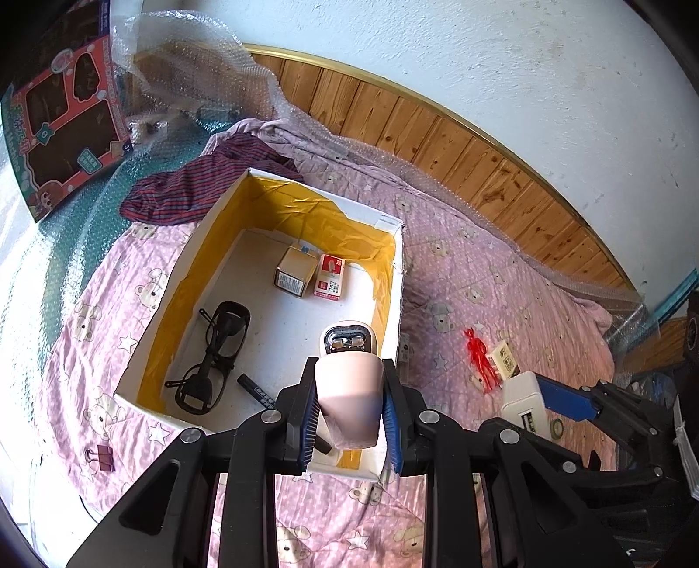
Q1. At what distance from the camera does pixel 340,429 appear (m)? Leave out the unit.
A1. 0.101

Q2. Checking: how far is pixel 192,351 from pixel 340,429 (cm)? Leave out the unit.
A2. 26.3

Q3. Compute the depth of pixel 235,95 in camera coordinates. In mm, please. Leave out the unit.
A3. 470

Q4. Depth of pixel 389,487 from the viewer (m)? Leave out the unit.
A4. 0.276

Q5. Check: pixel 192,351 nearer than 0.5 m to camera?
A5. Yep.

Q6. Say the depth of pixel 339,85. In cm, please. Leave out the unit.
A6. 45.6

